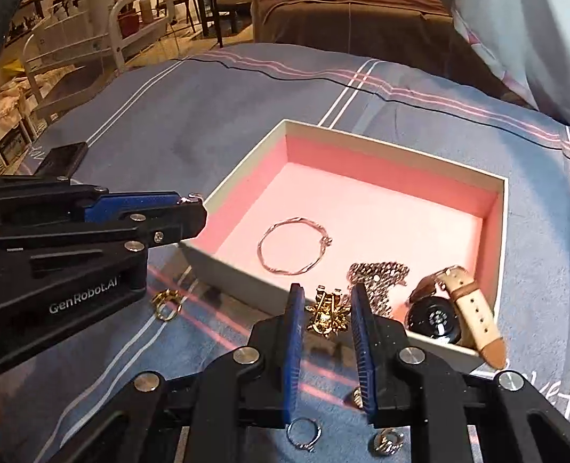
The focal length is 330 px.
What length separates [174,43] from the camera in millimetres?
2816

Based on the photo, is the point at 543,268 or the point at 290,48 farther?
the point at 290,48

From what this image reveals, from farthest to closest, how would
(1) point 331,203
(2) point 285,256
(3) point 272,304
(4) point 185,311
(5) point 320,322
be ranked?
(1) point 331,203 → (2) point 285,256 → (4) point 185,311 → (3) point 272,304 → (5) point 320,322

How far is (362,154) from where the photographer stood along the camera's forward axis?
0.869 ft

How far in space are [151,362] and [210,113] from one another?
300 millimetres

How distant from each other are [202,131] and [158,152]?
0.06 m

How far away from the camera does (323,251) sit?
0.803ft

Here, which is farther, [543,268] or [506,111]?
[506,111]

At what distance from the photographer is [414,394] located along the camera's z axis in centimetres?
6.5

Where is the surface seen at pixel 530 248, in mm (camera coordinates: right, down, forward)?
(203, 18, 218)

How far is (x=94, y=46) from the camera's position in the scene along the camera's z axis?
27.51 inches

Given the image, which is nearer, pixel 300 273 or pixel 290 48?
pixel 300 273

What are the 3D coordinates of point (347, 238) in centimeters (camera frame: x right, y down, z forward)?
(4.9, 0.6, 25.1)

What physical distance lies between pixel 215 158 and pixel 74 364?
9.42 inches

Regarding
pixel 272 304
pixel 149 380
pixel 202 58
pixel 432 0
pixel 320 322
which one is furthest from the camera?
pixel 432 0

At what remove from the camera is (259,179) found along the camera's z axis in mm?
280

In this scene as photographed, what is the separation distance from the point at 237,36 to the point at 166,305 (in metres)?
3.01

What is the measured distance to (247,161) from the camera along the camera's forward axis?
25.3cm

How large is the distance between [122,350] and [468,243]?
0.911 ft

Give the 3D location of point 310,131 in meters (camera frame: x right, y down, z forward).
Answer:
(0.021, -0.086, 0.274)

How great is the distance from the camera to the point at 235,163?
12.68 inches

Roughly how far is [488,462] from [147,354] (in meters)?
0.21

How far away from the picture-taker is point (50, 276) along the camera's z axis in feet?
0.24
